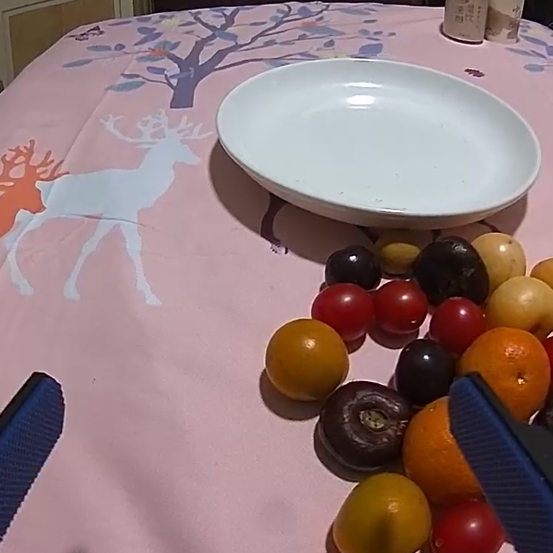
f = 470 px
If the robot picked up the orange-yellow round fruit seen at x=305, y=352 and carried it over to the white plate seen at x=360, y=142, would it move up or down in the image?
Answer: up
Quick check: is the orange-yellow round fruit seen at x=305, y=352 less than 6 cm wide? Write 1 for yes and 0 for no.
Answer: 1
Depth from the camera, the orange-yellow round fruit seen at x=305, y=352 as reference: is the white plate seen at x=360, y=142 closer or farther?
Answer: farther
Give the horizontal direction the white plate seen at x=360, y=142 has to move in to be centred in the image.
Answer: left
